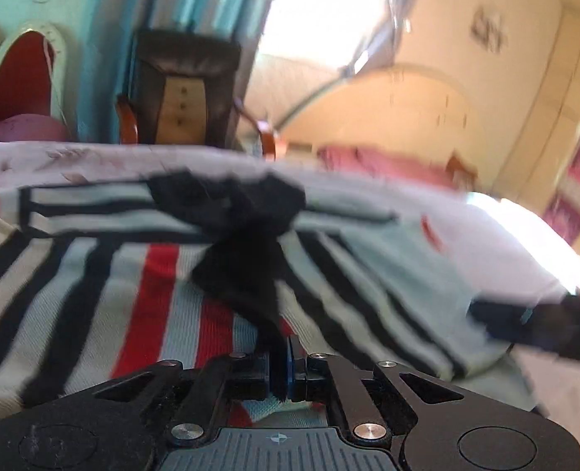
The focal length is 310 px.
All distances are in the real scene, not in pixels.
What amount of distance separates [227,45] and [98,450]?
1348mm

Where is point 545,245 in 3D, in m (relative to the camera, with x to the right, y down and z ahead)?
(0.647, 0.003, 0.598)

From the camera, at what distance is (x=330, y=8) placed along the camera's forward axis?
1.278m

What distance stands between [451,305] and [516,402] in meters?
0.107

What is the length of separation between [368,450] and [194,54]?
1.290m

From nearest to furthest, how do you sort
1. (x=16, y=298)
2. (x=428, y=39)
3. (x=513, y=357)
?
(x=16, y=298), (x=513, y=357), (x=428, y=39)

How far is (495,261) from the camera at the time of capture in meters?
0.396

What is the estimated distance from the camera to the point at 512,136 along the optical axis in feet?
7.191

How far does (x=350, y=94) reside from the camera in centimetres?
156.4

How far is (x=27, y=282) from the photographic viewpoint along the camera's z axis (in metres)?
0.132

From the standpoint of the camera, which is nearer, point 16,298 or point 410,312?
point 16,298

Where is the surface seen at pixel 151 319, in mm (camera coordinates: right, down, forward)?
(-71, 42, 146)

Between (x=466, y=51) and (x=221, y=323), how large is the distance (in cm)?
225.1

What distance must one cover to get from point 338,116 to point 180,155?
148.2 cm

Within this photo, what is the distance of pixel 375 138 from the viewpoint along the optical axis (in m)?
1.777

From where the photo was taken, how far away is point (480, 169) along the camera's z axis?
2.265 meters

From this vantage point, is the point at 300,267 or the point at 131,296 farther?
the point at 300,267

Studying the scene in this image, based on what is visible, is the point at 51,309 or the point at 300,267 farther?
the point at 300,267

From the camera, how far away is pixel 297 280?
21.4 centimetres

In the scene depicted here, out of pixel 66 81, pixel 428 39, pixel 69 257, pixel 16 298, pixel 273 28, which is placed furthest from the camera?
pixel 428 39

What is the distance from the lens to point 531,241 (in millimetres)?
562

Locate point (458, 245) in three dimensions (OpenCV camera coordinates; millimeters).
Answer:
(231, 9, 386)

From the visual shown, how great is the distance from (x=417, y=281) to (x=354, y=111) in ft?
5.180
